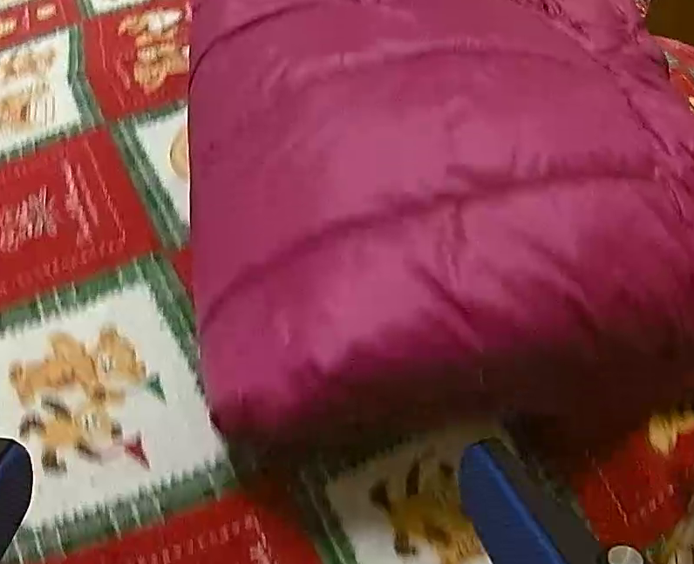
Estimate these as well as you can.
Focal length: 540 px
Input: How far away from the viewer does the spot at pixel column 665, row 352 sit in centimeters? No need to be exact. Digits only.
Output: 15
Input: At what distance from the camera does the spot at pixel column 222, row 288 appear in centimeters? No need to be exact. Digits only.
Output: 15
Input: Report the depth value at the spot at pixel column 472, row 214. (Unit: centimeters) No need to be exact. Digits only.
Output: 14
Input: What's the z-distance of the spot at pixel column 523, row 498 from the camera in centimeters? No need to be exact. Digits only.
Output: 9
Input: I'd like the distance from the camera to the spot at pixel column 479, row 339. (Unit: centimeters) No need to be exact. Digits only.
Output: 13
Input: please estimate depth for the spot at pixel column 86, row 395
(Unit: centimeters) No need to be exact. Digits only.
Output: 17
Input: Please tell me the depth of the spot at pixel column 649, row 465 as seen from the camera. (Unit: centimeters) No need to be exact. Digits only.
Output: 17
